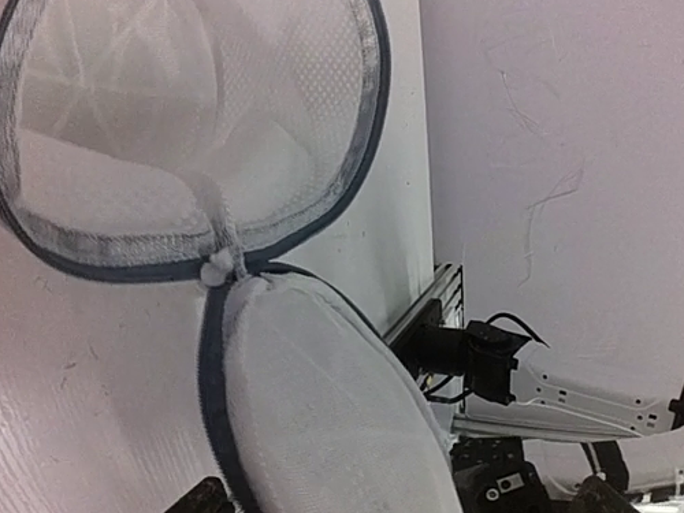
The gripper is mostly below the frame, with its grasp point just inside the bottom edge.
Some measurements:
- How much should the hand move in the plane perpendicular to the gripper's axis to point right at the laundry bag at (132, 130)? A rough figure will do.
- 15 cm to the left and 6 cm up
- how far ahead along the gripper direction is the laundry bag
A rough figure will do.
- ~16 cm
